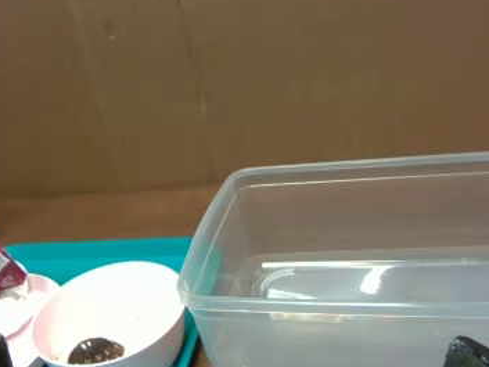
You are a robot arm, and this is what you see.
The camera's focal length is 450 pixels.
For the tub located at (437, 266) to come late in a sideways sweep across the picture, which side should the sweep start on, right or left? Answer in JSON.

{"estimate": "left"}

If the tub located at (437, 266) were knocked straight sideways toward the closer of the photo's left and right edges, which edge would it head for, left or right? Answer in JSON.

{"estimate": "right"}

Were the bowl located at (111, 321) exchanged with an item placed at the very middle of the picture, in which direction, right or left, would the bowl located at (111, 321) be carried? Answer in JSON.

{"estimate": "right"}

